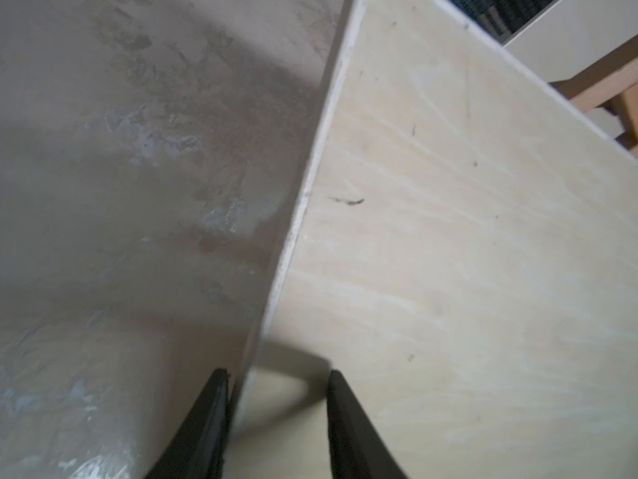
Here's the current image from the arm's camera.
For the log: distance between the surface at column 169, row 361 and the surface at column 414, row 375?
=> As the crow flies, the surface at column 169, row 361 to the surface at column 414, row 375 is 15.1 cm.
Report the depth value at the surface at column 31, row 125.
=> The depth of the surface at column 31, row 125 is 13.9 cm.
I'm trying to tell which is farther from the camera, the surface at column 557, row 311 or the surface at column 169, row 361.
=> In this photo, of the surface at column 557, row 311 and the surface at column 169, row 361, the more distant one is the surface at column 169, row 361.
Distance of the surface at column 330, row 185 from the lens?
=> The camera is separated from the surface at column 330, row 185 by 8.0 cm.
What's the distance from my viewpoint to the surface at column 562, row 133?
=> The surface at column 562, row 133 is at a depth of 12.1 cm.
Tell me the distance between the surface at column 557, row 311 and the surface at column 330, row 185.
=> The straight-line distance between the surface at column 557, row 311 and the surface at column 330, row 185 is 13.7 cm.
